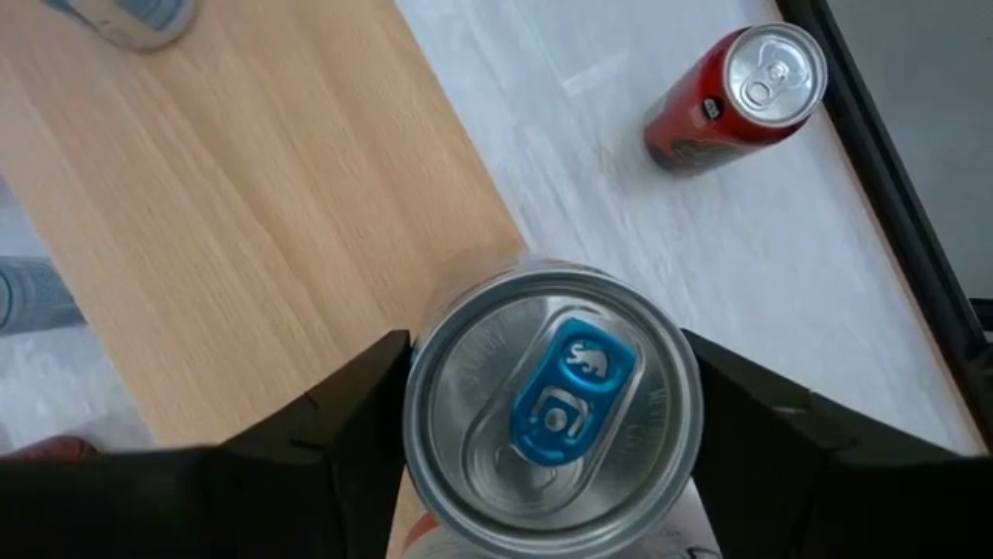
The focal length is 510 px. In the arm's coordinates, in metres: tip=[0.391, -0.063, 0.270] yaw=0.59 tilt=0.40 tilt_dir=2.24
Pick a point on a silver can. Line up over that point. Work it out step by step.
Silver can: at (546, 407)
Going straight down, the gripper lands at: (543, 364)
Offset right in the picture ~ -0.001 m
Offset up in the picture ~ -0.004 m
Picture right, in the arm's axes = (cos(yaw), sin(yaw)) = (cos(0.59), sin(0.59)) = (0.831, 0.556)
Picture up, in the arm's axes = (-sin(yaw), cos(yaw)) = (-0.556, 0.831)
Move = offset right * picture right + offset up * picture up = -0.001 * (0.831, 0.556) + (-0.004) * (-0.556, 0.831) = (0.001, -0.004) m
Target = tip + move = (0.391, -0.063) + (0.001, -0.004) = (0.392, -0.067) m
Distance to move = sqrt(0.001**2 + (-0.004)**2) = 0.004 m
Lined up already (within 0.02 m)? 0.004 < 0.02, so yes
